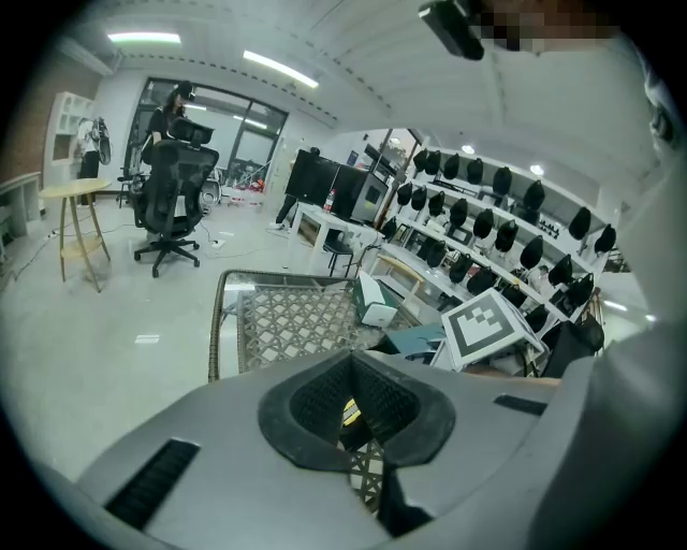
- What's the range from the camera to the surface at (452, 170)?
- I'd estimate 1.22 m.
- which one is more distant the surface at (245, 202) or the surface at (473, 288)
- Probably the surface at (245, 202).
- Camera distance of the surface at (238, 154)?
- Close to 2.80 m.
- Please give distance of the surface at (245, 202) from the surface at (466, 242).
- About 4.10 m.
